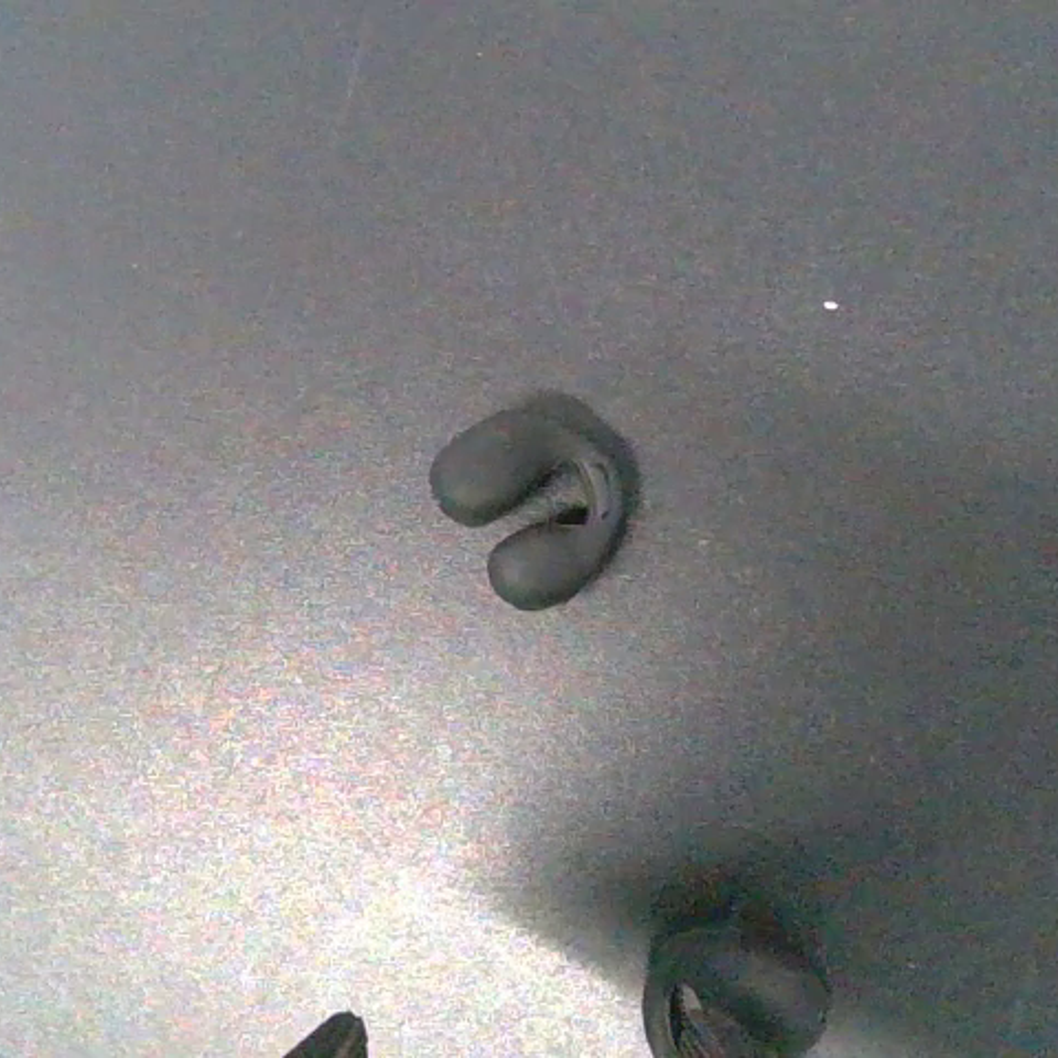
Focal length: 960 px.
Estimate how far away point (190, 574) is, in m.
0.152
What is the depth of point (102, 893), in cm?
15.4
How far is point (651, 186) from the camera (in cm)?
13.3
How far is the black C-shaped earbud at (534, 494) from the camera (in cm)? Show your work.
Actual size ≈ 2.5 cm
Edges: (485, 419), (590, 579)
Size in the image = sqrt((590 - 485)^2 + (579 - 419)^2) = 191 px
Depth = focal length * actual size / size in the image = 960 * 2.5 / 191 = 12.6 cm
